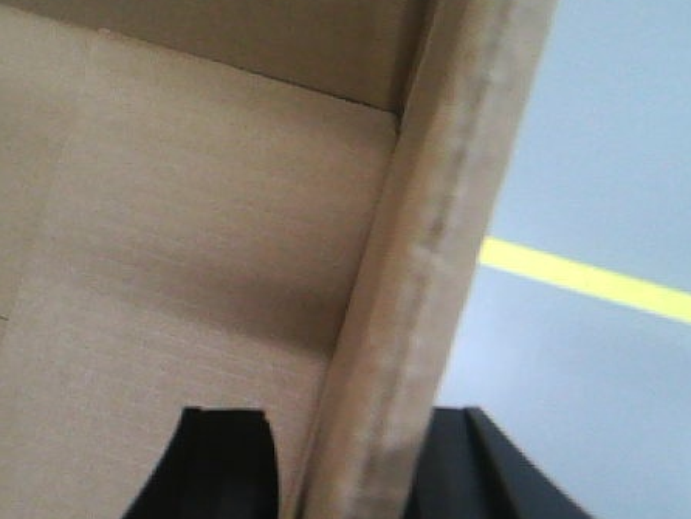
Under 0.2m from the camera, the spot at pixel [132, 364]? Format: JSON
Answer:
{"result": false}
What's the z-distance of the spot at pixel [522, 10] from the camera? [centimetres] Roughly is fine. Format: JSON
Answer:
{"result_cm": 7}
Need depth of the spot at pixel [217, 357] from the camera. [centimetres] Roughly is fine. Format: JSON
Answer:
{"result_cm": 30}
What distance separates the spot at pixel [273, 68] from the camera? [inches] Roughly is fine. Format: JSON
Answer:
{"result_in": 11}
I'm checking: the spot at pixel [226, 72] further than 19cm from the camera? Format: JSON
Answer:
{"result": true}
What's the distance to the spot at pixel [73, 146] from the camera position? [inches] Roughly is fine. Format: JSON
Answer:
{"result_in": 12}
